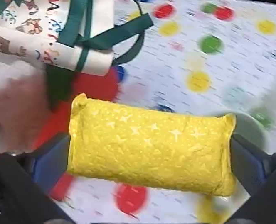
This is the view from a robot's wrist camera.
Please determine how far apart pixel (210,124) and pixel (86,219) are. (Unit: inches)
10.7 inches
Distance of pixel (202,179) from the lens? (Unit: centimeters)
13.4 centimeters
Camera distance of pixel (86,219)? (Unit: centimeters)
36.0 centimeters
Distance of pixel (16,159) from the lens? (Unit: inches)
3.9 inches
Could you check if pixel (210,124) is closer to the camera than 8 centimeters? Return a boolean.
False
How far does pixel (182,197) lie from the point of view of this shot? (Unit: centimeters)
36.2 centimeters
